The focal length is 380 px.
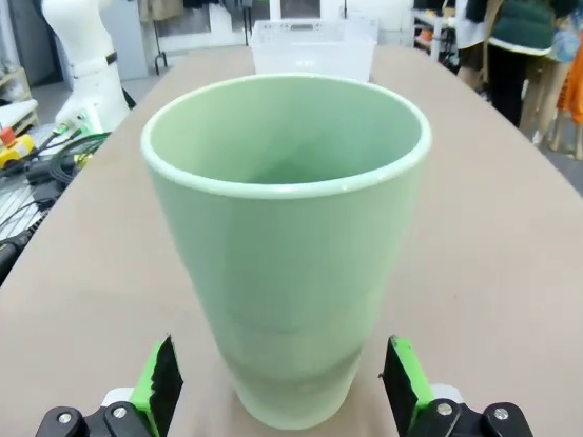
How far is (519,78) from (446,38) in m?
1.168

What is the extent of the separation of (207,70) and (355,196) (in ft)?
2.444

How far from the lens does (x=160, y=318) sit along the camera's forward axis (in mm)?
248

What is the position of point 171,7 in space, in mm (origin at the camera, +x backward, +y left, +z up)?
(-3410, 1213, 2191)

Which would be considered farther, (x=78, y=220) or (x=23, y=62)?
(x=23, y=62)

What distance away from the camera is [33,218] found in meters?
0.585

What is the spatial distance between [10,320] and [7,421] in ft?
0.303

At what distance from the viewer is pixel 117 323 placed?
0.243m

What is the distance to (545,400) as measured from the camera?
7.23 inches

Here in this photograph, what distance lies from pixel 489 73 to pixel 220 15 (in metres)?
2.917

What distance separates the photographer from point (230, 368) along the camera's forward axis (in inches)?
6.39

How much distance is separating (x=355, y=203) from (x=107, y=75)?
849mm

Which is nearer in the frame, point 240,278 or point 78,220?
point 240,278

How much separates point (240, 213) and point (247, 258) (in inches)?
0.55

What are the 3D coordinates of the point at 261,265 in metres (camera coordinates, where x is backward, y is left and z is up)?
(-0.090, 0.007, -0.011)

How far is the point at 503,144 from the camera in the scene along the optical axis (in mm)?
452

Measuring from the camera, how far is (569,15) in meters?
1.415

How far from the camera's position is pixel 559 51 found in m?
1.560

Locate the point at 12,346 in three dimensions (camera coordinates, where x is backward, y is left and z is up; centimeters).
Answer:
(-21.9, 20.7, -9.4)

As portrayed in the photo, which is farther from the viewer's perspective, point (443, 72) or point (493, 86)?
point (493, 86)

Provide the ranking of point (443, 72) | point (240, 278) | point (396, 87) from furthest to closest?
point (443, 72) > point (396, 87) > point (240, 278)

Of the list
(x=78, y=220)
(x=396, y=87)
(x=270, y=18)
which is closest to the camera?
(x=78, y=220)

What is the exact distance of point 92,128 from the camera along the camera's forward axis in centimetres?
76.9
